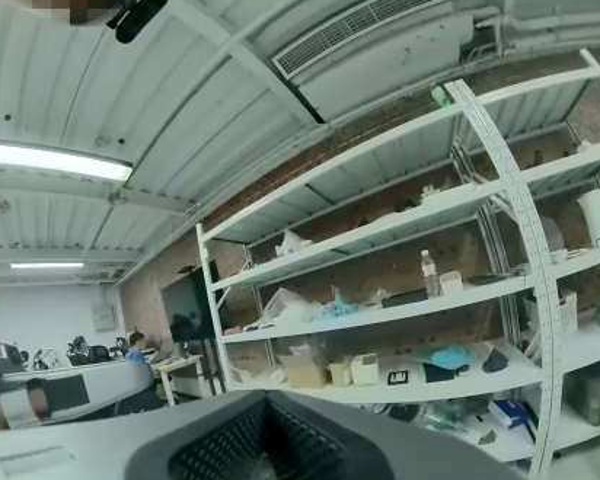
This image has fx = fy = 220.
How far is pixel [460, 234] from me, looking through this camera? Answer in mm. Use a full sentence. Looking through the camera, pixel [460, 234] is about 1311 millimetres away.
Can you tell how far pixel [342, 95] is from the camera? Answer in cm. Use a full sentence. Relative to the camera, pixel [342, 95] sits at a depth of 151.2 centimetres.
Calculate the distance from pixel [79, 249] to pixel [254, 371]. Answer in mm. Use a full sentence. The straight-line distance between pixel [79, 249] and pixel [254, 371] is 3590 millimetres.
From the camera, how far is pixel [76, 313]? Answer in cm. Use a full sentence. Pixel [76, 313] lies at roughly 328.0 centimetres from the camera.
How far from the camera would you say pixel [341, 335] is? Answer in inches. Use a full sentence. The distance between the lens and pixel [341, 335] is 63.5 inches.
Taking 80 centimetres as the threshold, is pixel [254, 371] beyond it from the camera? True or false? True.
